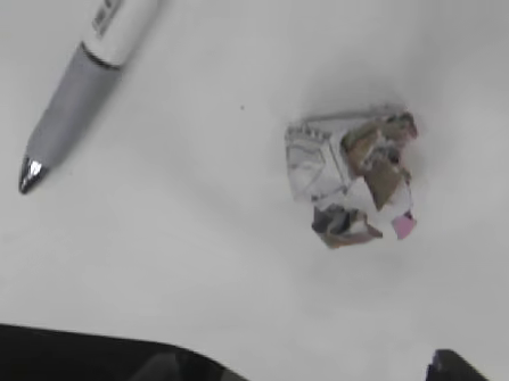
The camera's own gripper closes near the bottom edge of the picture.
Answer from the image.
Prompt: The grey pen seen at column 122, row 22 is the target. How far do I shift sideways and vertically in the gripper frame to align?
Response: 1.7 inches left, 2.6 inches up.

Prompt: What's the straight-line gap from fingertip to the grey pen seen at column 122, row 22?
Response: 3.8 inches.

